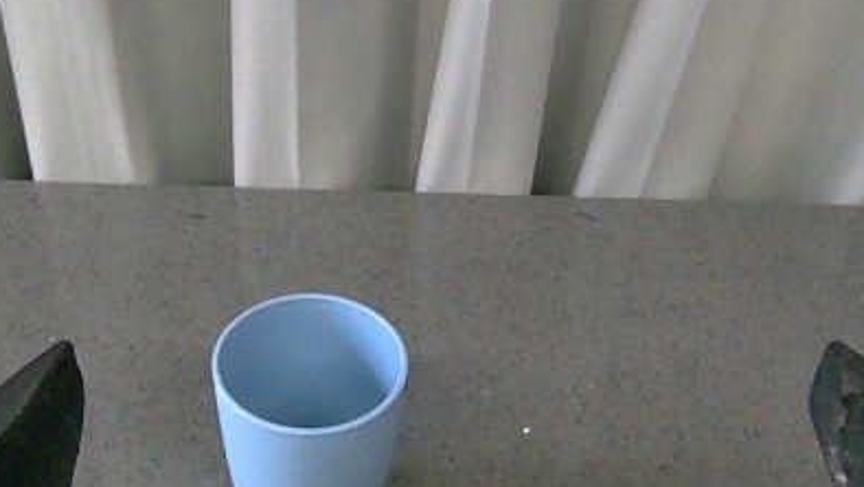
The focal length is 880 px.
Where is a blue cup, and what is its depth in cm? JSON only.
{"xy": [305, 365], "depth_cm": 39.7}
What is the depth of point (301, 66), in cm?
58.5
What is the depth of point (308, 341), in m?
0.391
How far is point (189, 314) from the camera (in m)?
0.527
